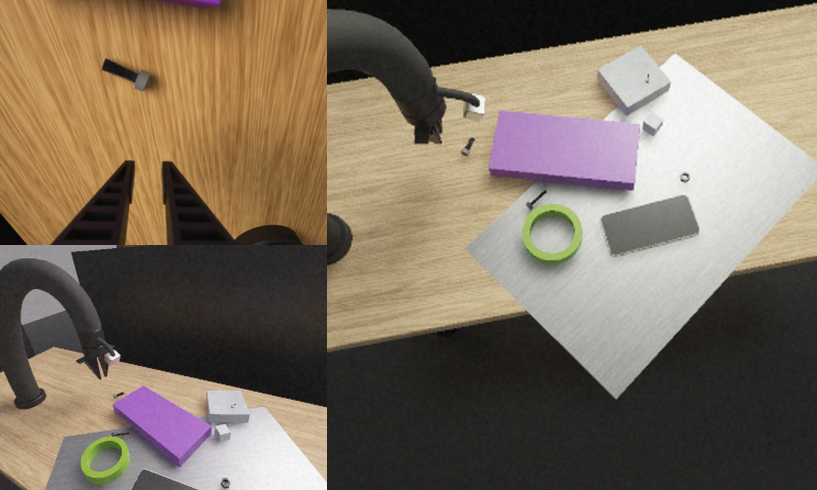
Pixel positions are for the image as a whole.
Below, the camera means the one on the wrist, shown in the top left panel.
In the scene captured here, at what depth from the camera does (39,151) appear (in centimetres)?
17.8

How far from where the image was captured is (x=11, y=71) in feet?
0.47

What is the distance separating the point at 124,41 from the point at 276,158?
182 mm

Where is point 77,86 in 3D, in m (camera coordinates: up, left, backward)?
(0.029, 0.070, -0.151)

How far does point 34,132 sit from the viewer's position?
16.8 centimetres

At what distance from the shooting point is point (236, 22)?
0.450 ft

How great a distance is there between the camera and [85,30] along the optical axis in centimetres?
13.3

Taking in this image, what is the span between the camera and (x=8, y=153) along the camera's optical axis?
0.581ft

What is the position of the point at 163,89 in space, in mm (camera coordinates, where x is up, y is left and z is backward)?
(27, 0, -157)

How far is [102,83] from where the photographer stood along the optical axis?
5.95 inches

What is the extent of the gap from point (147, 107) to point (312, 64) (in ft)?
0.44

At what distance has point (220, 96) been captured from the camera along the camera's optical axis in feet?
0.53

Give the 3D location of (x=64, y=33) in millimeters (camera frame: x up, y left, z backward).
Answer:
(63, 70, -133)

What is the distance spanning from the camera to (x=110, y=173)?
0.20 m

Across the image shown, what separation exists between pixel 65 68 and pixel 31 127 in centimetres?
6.7
